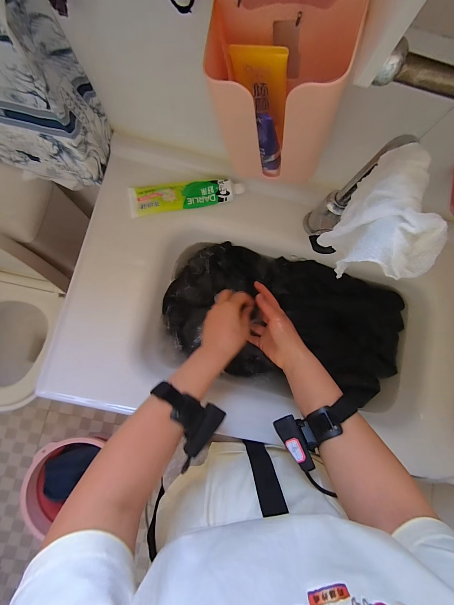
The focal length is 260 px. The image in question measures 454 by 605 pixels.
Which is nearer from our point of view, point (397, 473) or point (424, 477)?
point (397, 473)

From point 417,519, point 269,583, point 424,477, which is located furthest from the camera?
point 424,477

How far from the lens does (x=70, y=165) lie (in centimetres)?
43.1

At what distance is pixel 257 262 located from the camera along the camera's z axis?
54.3 centimetres

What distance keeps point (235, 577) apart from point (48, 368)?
0.384 metres

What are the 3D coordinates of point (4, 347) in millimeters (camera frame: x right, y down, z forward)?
(-766, 154, 893)

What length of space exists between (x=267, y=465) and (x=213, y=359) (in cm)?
18.0

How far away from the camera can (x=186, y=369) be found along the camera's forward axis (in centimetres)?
36.6

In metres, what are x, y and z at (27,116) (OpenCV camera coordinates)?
(-0.278, -0.260, 0.362)

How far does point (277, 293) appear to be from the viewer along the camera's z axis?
0.532m

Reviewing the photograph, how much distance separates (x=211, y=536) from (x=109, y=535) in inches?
3.70

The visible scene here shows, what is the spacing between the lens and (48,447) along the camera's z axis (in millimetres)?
1004

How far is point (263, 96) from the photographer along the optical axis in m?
0.309

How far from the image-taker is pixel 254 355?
0.509m

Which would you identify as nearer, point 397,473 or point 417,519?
point 417,519

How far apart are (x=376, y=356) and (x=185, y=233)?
1.465 feet

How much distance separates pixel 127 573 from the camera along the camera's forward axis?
210 mm

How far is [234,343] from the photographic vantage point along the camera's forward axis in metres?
0.396

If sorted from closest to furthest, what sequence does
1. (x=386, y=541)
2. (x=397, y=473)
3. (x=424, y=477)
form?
(x=386, y=541) < (x=397, y=473) < (x=424, y=477)

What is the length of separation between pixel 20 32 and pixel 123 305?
1.197ft

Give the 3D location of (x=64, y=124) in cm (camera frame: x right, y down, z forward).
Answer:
(-22.5, -24.6, 35.9)

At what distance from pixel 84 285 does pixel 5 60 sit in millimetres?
294

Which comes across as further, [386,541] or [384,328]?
[384,328]
